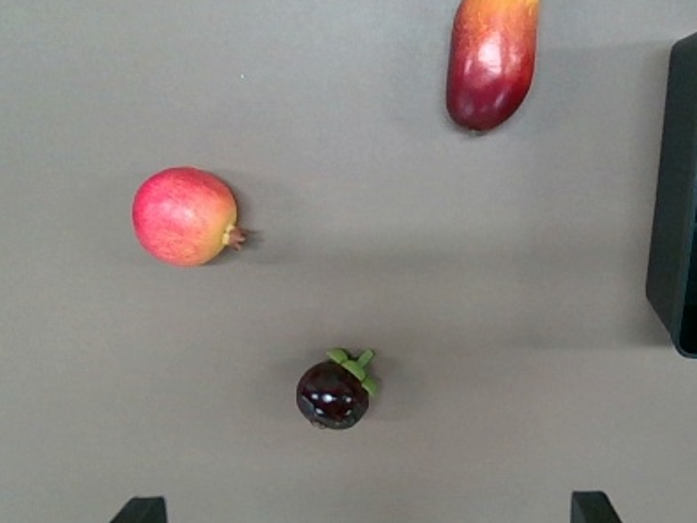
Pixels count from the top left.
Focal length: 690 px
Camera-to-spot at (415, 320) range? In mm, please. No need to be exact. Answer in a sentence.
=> From the lens, the spot at (415, 320) is about 594 mm away.
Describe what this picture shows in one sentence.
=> A pomegranate, a mangosteen and a red-and-yellow mango-like fruit lie spread out on a plain grey surface, with part of a black container at the right edge and two dark gripper tips at the bottom.
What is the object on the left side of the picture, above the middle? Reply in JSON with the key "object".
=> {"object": "pomegranate"}
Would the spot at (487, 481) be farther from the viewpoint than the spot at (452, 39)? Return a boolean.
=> true
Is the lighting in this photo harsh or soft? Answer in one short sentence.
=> The lighting is soft, with only faint, diffuse shadows.
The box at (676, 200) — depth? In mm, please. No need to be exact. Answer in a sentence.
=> The camera depth at the box at (676, 200) is 487 mm.
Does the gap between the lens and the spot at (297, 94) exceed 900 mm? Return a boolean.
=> false
